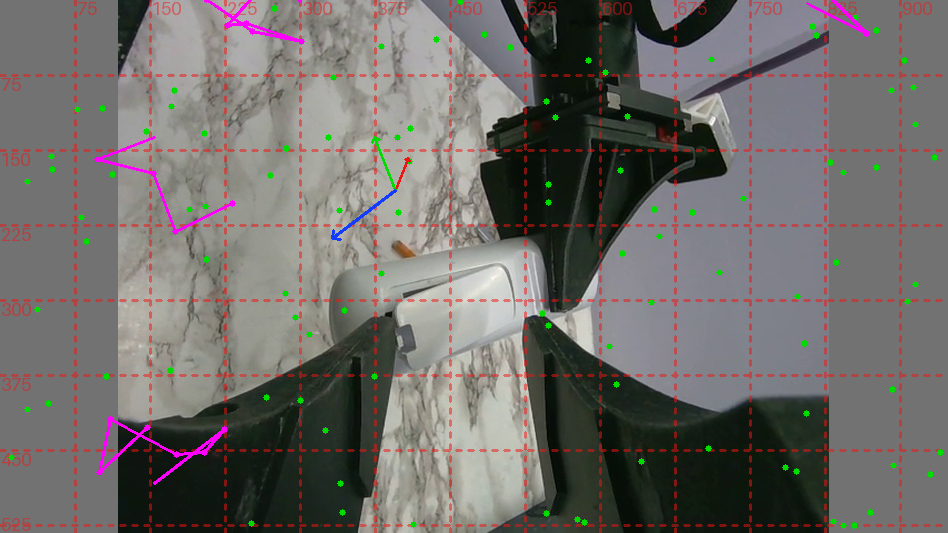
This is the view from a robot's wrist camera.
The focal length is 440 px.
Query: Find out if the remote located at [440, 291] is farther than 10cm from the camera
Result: yes
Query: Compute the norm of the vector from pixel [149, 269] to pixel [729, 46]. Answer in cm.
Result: My estimate is 85.7cm.
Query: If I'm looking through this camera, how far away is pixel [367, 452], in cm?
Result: I'd say 11.1cm.
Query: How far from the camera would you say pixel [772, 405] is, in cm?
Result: Roughly 3.3cm.
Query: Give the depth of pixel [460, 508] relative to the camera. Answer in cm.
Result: 43.9cm, roughly.
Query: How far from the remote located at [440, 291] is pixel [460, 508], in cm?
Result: About 35.7cm.
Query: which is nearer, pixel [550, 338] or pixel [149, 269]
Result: Pixel [550, 338] is the nearer one.
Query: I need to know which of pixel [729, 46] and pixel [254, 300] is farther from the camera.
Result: Pixel [729, 46] is further away.
